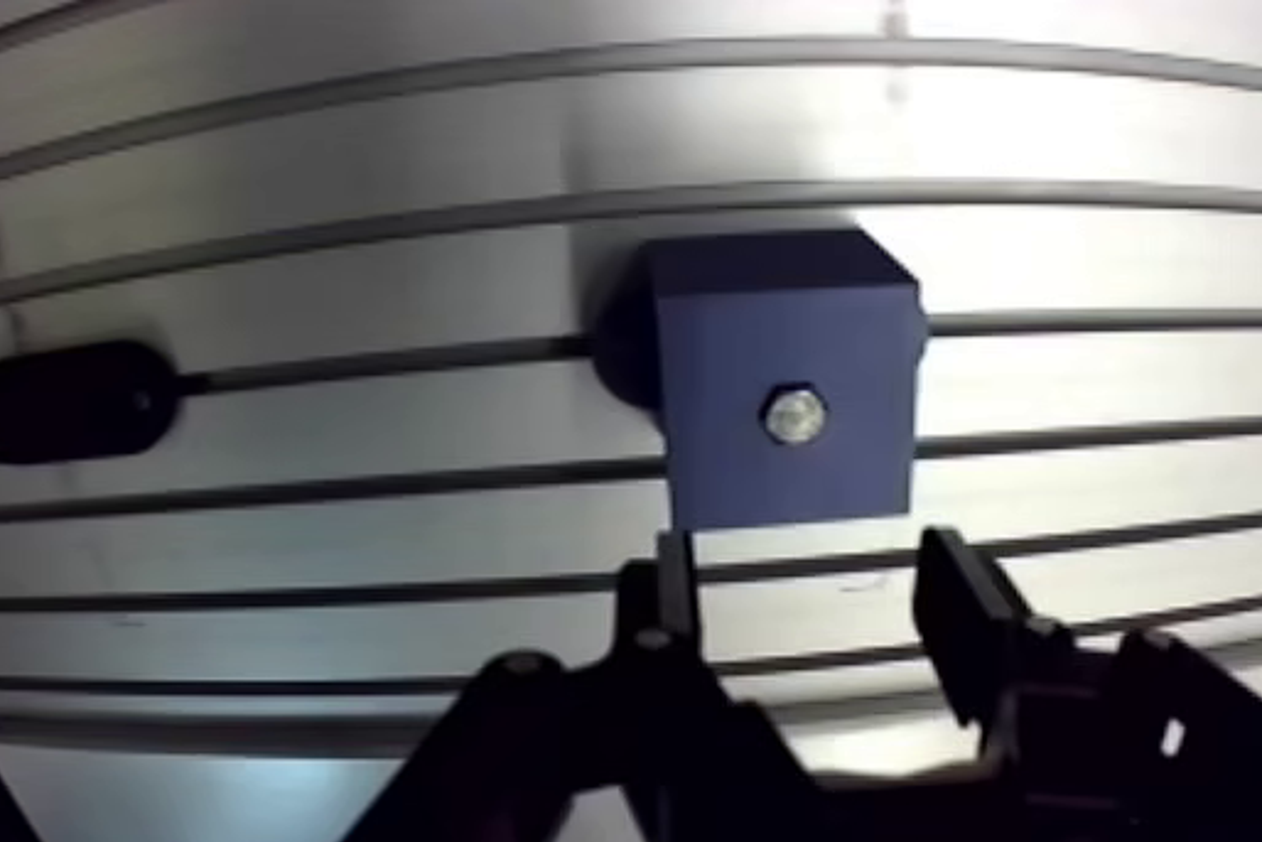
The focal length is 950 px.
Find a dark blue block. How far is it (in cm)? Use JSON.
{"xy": [774, 308], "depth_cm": 25.4}
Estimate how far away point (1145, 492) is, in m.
0.365
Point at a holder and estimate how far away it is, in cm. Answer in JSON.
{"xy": [69, 401], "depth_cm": 32.0}
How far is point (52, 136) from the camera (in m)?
0.285
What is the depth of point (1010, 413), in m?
0.346
